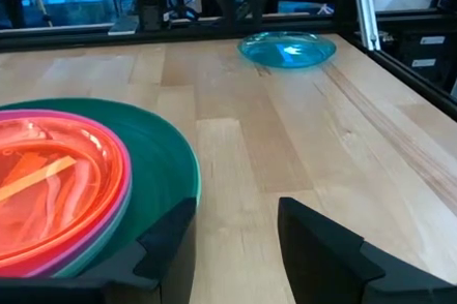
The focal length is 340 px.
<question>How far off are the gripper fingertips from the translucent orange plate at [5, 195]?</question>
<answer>Distance is 186 mm.</answer>
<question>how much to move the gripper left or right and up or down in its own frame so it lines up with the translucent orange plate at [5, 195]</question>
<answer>Move 146 mm left and 49 mm down.</answer>
